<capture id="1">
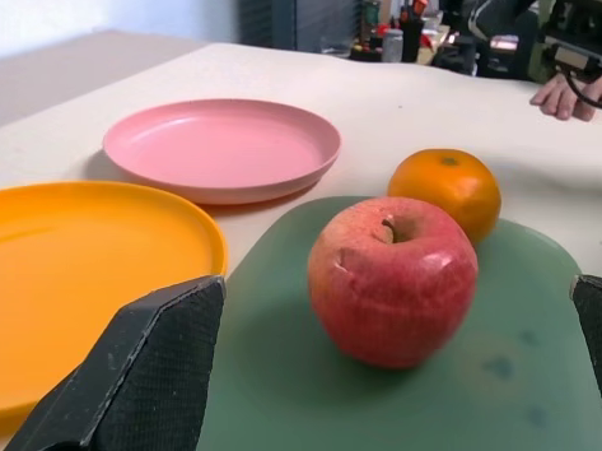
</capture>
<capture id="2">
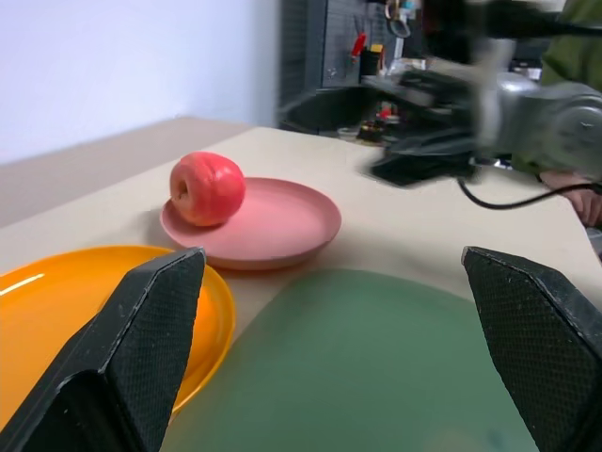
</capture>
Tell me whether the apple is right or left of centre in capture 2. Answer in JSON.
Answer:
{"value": "left"}
